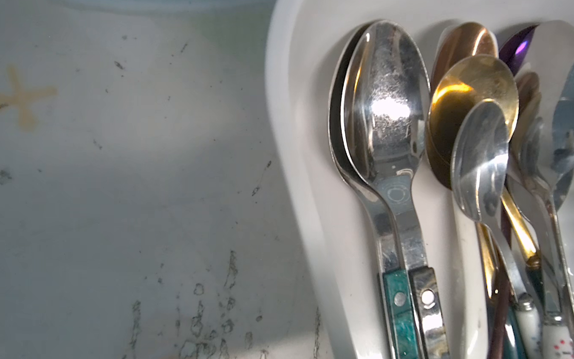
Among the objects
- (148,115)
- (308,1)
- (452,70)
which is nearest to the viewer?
(308,1)

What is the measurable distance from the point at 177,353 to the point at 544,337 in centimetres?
17.4

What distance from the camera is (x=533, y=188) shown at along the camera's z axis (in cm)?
12.3

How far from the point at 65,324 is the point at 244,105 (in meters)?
0.117

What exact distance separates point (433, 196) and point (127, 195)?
14.1cm

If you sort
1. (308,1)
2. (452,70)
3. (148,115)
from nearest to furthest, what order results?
1. (308,1)
2. (452,70)
3. (148,115)

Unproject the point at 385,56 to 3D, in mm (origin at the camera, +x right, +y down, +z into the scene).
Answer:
(39, -44, 113)

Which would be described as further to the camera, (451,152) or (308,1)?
(451,152)

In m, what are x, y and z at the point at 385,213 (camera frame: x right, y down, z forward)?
(0.046, 0.015, 0.126)

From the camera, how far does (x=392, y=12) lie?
115mm

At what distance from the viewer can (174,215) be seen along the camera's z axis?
135mm

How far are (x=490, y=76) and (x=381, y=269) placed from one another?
0.293ft

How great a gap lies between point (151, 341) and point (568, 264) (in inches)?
8.55

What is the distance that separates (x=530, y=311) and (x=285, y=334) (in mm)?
121

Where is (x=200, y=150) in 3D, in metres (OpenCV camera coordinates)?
(-0.038, -0.011, 0.138)

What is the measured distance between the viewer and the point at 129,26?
142 mm

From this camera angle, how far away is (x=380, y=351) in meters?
0.127

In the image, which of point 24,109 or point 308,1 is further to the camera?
point 24,109

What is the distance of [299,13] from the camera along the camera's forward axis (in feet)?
0.257

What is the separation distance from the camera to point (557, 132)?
0.372 feet

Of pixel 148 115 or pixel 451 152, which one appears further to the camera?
pixel 148 115

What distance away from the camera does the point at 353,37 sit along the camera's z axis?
11.5 cm

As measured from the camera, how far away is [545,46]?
11.7cm
